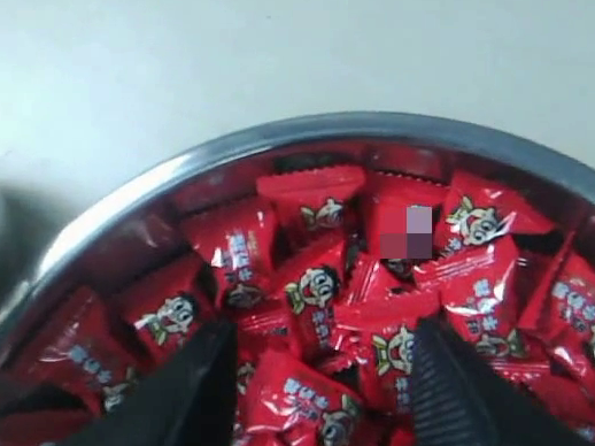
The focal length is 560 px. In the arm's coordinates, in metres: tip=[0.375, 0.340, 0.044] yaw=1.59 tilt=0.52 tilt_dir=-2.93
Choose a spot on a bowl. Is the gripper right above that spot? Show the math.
Bowl: at (126, 233)
Going straight down, the gripper lands at: (339, 341)
Error right in the image ≈ -0.059 m
Error up in the image ≈ 0.030 m
Image right, in the arm's axes = (cos(yaw), sin(yaw)) = (cos(1.59), sin(1.59)) = (-0.019, 1.000)
Image up, in the arm's axes = (-sin(yaw), cos(yaw)) = (-1.000, -0.019)
Move = error right · image right + error up · image up = -0.059 · (-0.019, 1.000) + 0.030 · (-1.000, -0.019) = (-0.029, -0.060) m
Goal = tip + move = (0.375, 0.340) + (-0.029, -0.060) = (0.346, 0.280) m
Distance to move = √((-0.029)² + (-0.060)²) = 0.067 m
Lined up (within 0.02 m)? 0.067 ≥ 0.02, so no
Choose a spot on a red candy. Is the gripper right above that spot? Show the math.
Red candy: at (231, 236)
Going straight down, the gripper lands at: (339, 341)
Error right in the image ≈ -0.032 m
Error up in the image ≈ 0.031 m
Image right, in the arm's axes = (cos(yaw), sin(yaw)) = (cos(1.59), sin(1.59)) = (-0.019, 1.000)
Image up, in the arm's axes = (-sin(yaw), cos(yaw)) = (-1.000, -0.019)
Move = error right · image right + error up · image up = -0.032 · (-0.019, 1.000) + 0.031 · (-1.000, -0.019) = (-0.030, -0.033) m
Goal = tip + move = (0.375, 0.340) + (-0.030, -0.033) = (0.345, 0.307) m
Distance to move = √((-0.030)² + (-0.033)²) = 0.045 m
Lined up (within 0.02 m)? 0.045 ≥ 0.02, so no
